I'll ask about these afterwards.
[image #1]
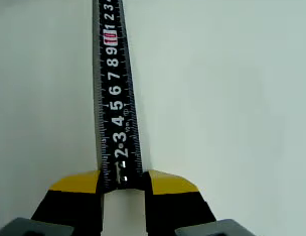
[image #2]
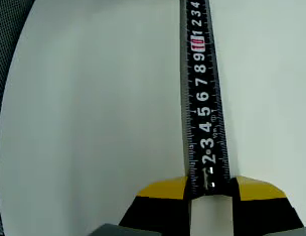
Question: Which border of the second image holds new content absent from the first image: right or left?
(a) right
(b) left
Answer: b

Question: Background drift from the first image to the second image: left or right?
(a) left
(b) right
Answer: b

